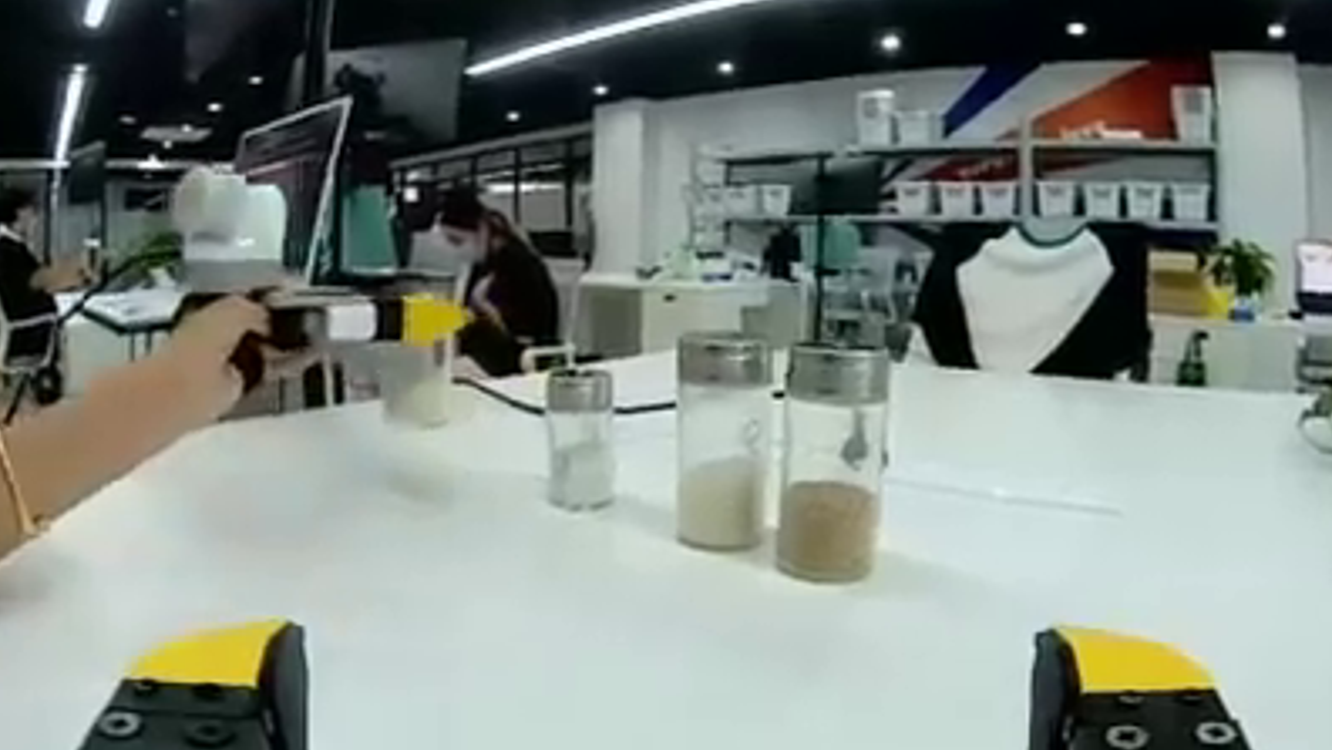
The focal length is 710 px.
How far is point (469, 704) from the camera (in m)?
0.237
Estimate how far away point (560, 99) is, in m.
5.716
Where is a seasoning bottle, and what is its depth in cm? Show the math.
Location: (835, 385)
Edge pixels: (786, 461), (883, 468)
Apparent span = √((883 − 786)² + (468 − 461)²) = 97 px
Actual span ≈ 5.1 cm
Distance from the camera = focal length × actual span ÷ apparent span = 710 × 5.1 ÷ 97 = 37.3 cm
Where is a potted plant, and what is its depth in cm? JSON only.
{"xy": [1239, 267], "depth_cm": 225.3}
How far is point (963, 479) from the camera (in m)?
0.516
